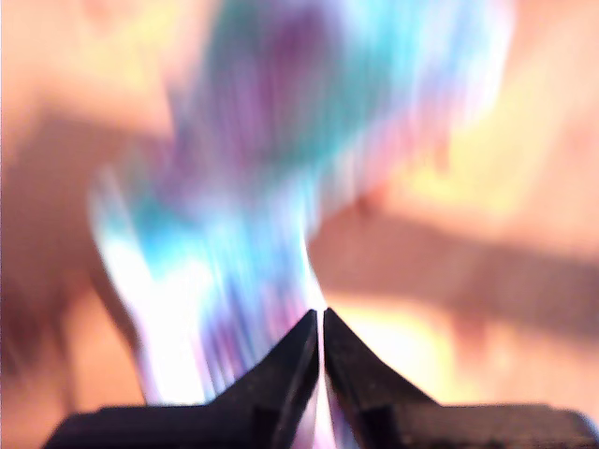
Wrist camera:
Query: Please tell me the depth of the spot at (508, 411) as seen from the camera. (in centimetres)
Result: 5.6 centimetres
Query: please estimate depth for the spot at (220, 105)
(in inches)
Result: 8.8 inches
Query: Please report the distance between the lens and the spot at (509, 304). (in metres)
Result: 0.205 metres
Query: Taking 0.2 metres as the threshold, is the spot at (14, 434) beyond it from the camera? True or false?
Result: false
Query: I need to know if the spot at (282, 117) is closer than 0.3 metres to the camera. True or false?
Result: true
